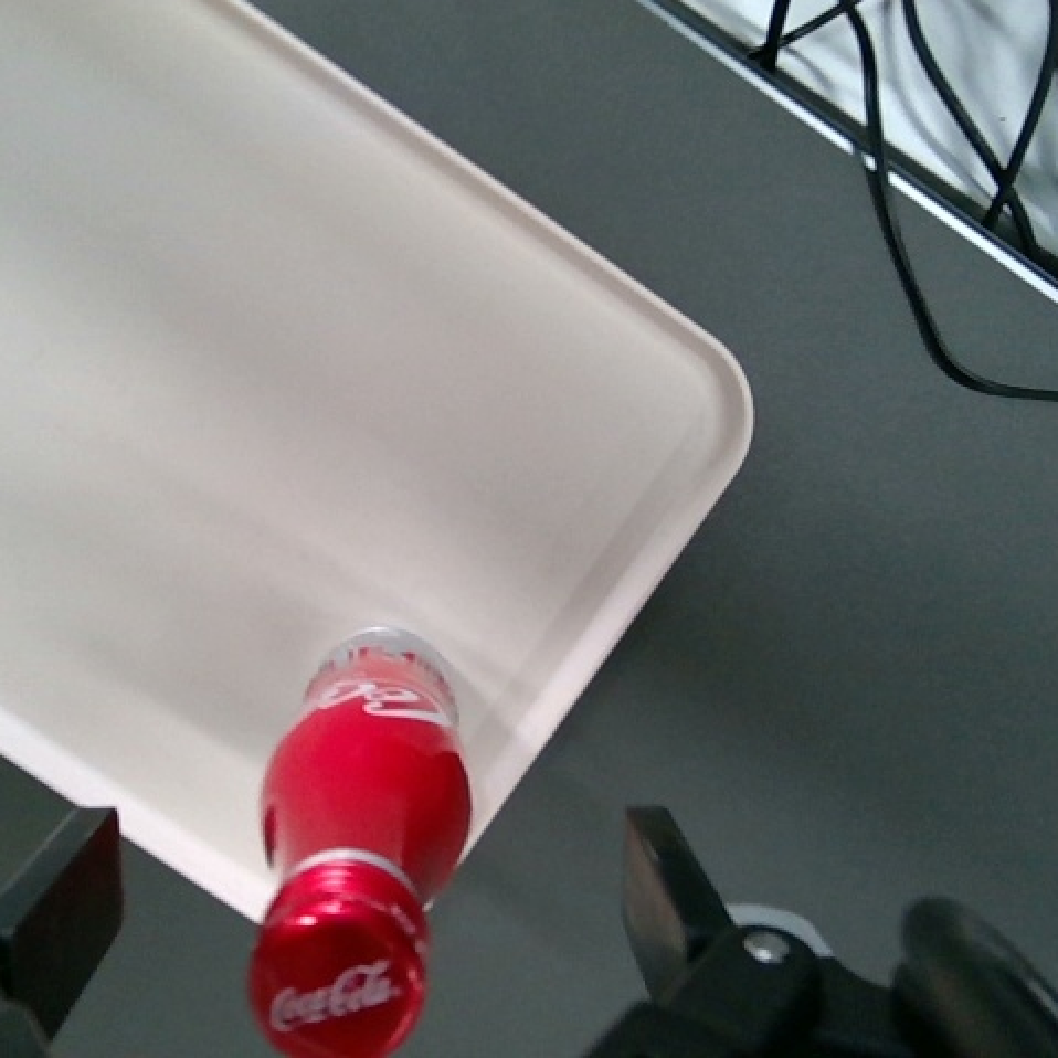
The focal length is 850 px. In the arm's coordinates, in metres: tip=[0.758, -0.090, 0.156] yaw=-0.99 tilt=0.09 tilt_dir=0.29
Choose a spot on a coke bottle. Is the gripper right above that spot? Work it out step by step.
Coke bottle: at (363, 794)
Where the gripper would land: (370, 759)
Offset right in the picture ~ -0.002 m
Offset up in the picture ~ -0.005 m
Picture right, in the arm's axes = (cos(yaw), sin(yaw)) = (cos(-0.99), sin(-0.99)) = (0.549, -0.836)
Picture up, in the arm's axes = (-sin(yaw), cos(yaw)) = (0.836, 0.549)
Move = offset right * picture right + offset up * picture up = -0.002 * (0.549, -0.836) + (-0.005) * (0.836, 0.549) = (-0.005, -0.001) m
Goal = tip + move = (0.758, -0.090) + (-0.005, -0.001) = (0.753, -0.091) m
Length of the move = sqrt((-0.005)**2 + (-0.001)**2) = 0.005 m
Lined up (within 0.02 m)? 0.005 < 0.02, so yes
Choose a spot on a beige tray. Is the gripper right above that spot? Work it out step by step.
Beige tray: at (142, 374)
Where the gripper would land: (370, 759)
Offset right in the picture ~ -0.085 m
Offset up in the picture ~ 0.105 m
Picture right, in the arm's axes = (cos(yaw), sin(yaw)) = (cos(-0.99), sin(-0.99)) = (0.549, -0.836)
Picture up, in the arm's axes = (-sin(yaw), cos(yaw)) = (0.836, 0.549)
Move = offset right * picture right + offset up * picture up = -0.085 * (0.549, -0.836) + 0.105 * (0.836, 0.549) = (0.041, 0.129) m
Goal = tip + move = (0.758, -0.090) + (0.041, 0.129) = (0.799, 0.039) m
Length of the move = sqrt(0.041**2 + 0.129**2) = 0.135 m
Lined up (within 0.02 m)? 0.135 >= 0.02, so no
